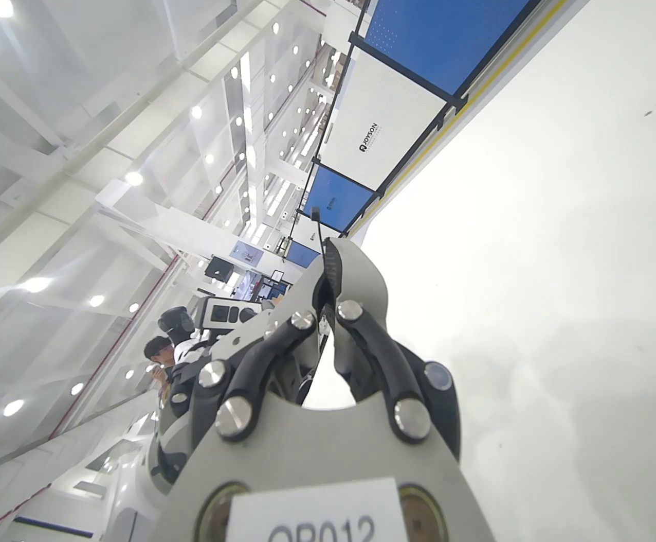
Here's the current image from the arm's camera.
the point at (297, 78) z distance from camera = 7.2 m
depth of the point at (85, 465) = 5.0 m
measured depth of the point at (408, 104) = 2.1 m
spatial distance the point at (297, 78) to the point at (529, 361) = 9.6 m
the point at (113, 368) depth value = 5.9 m
